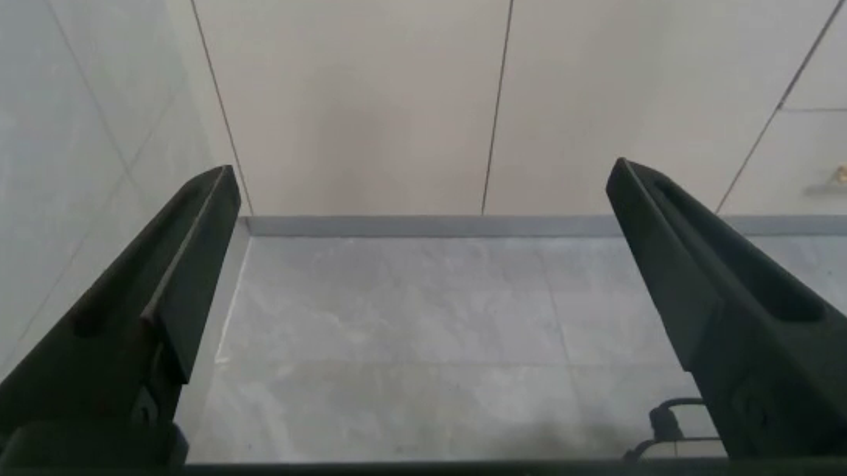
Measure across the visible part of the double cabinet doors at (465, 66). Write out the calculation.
Physical size: about 74.9 cm
Opposite edges: (212, 66), (798, 66)
Size in the image = 798 - 212 = 586 px
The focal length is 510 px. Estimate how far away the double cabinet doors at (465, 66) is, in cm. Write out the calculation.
Depth = focal length * physical size / size in the image = 510 * 74.9 / 586 = 65.2 cm
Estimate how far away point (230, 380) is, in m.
0.74
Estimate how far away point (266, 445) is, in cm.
67.7
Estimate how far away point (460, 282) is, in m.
0.84
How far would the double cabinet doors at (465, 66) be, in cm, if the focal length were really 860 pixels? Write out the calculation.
Depth = focal length * physical size / size in the image = 860 * 74.9 / 586 = 109.9 cm
